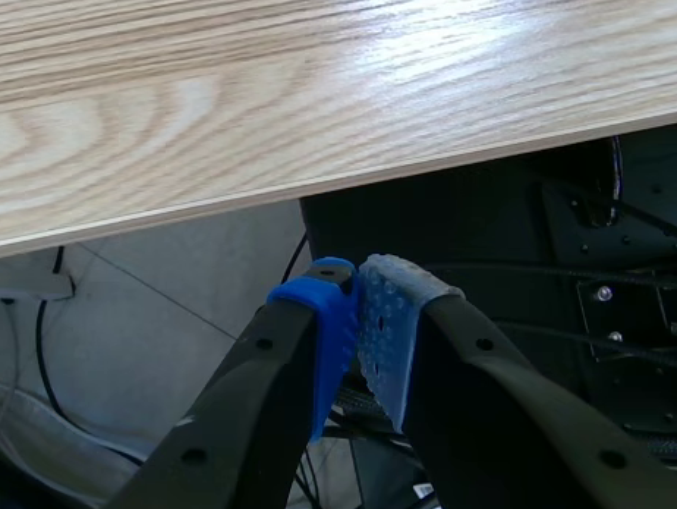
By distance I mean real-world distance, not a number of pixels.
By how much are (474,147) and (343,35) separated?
4.8 centimetres

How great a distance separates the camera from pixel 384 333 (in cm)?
11.5

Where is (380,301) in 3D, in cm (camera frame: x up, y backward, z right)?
(-0.9, -11.6, 0.8)

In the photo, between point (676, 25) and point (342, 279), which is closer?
point (342, 279)

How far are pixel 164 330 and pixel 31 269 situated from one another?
208 mm

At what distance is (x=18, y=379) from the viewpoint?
842 mm

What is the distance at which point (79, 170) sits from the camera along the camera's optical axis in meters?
0.150

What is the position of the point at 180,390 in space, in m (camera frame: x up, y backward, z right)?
(-0.207, -0.862, -0.239)

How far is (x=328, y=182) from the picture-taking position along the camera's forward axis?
6.21 inches

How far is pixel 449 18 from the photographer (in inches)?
6.43

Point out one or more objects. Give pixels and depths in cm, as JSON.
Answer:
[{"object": "worktop", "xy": [280, 43], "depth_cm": 15.8}]

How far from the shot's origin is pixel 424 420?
102mm

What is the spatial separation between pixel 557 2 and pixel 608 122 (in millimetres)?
38

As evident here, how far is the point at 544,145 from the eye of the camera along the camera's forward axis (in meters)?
0.167

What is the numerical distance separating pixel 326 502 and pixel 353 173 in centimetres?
79.6

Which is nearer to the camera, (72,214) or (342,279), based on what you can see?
(342,279)

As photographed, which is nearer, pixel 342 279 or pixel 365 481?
pixel 342 279

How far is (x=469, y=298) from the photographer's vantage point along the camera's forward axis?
15.52 inches
